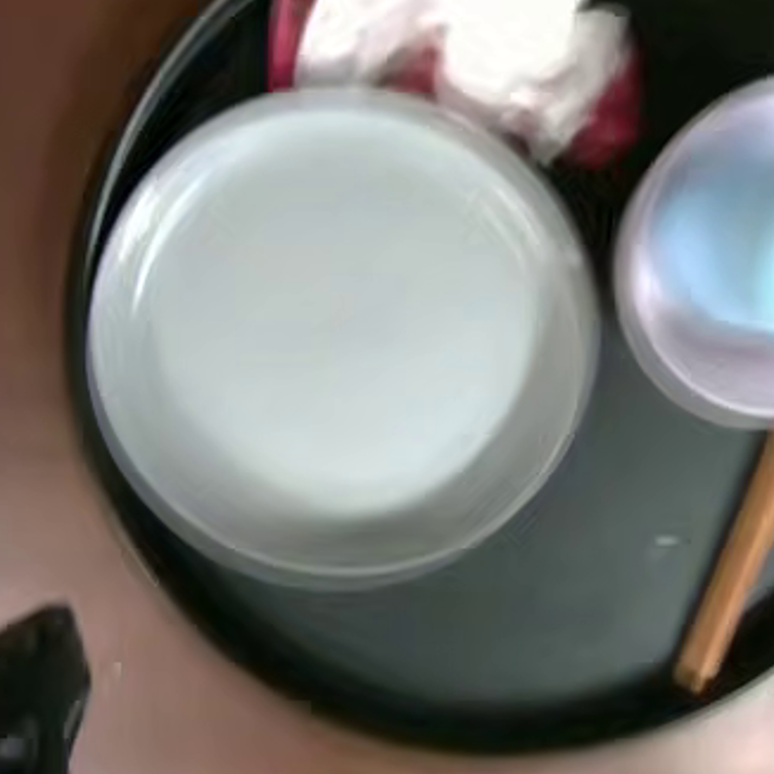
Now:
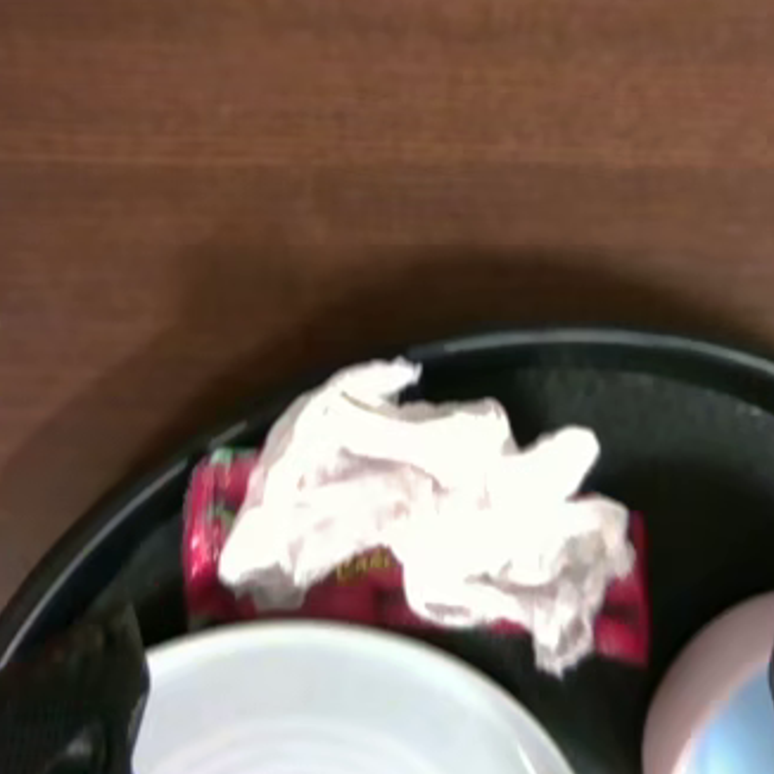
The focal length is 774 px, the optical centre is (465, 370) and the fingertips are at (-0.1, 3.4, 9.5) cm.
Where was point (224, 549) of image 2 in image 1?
[303, 32]
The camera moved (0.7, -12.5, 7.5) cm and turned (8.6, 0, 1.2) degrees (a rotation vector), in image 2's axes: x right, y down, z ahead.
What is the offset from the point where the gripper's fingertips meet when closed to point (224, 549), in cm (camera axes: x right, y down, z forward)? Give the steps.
In image 1: (303, 32)
Lens distortion: small
Corrected for the turn = (303, 32) rotated by (-8.6, 0, -1.2) degrees = (306, 166)
Parallax in y = 166 - 549 = -383 px
Pixels from centre = 166 - 370 = -204 px
Depth = (focal length × move down - pixels from centre × move ahead) / parallax = (774 × (-12.5) - (-204) × 7.5) / (-383) = (-9675 - (-1530)) / (-383) = -8145 / (-383) = 21.3 cm
Right of the camera = (x - centre x) × depth / focal length = (224 - 465) × 21.3 / 774 = -6.6 cm
Down from the camera = (y - centre y) × depth / focal length = (549 - 370) × 21.3 / 774 = 4.9 cm
From the fingertips = (right, down, depth) - fingertips = (-6.6, 4.9, 21.3) - (-0.1, 3.4, 9.5) = (-6.5, 1.5, 11.8) cm
If I closed now, would that point be between the fingertips? no
